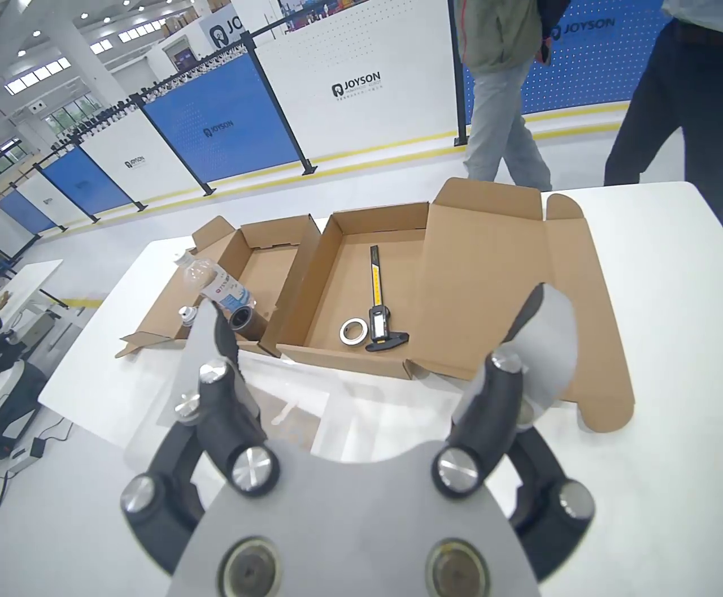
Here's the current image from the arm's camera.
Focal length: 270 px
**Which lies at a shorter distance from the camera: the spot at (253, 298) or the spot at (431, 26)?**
the spot at (253, 298)

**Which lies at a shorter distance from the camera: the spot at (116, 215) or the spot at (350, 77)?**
the spot at (350, 77)

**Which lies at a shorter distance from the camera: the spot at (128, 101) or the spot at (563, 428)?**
the spot at (563, 428)

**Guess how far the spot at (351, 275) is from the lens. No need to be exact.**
0.6 meters

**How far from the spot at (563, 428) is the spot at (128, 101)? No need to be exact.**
4.0 meters

